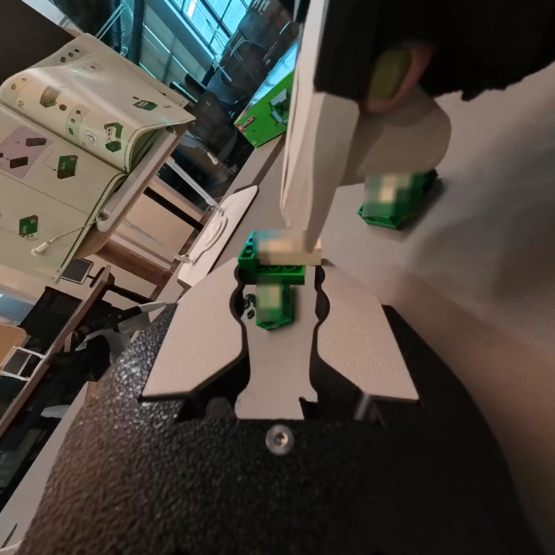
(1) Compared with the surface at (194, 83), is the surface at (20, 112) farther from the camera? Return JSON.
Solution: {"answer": false}
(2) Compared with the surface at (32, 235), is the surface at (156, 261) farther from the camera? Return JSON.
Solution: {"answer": true}
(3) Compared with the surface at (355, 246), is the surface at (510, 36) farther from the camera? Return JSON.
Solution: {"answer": false}
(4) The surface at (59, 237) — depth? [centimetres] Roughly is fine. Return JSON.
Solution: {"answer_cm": 31}
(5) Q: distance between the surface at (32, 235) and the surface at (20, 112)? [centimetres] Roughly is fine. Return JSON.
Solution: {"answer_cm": 17}
